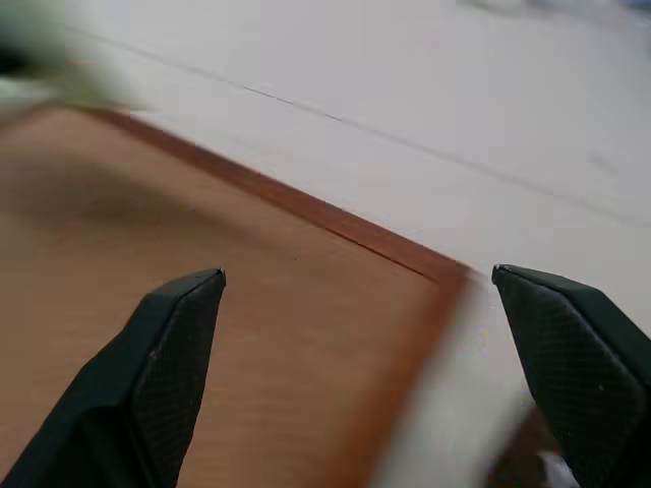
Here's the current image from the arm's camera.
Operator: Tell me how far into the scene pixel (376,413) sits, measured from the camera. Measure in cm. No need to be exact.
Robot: Its depth is about 17 cm.
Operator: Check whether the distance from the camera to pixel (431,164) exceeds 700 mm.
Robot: no
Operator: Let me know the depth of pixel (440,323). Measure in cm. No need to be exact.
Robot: The camera is 20 cm from pixel (440,323).
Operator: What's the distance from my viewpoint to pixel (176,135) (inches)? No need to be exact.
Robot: Approximately 12 in.
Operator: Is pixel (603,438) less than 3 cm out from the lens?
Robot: no
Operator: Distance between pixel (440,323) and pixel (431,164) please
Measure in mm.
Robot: Approximately 130 mm.
